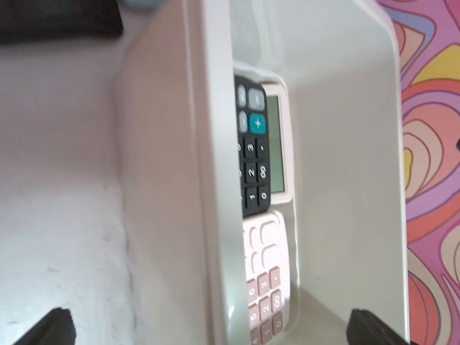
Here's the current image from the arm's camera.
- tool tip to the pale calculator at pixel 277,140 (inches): 8
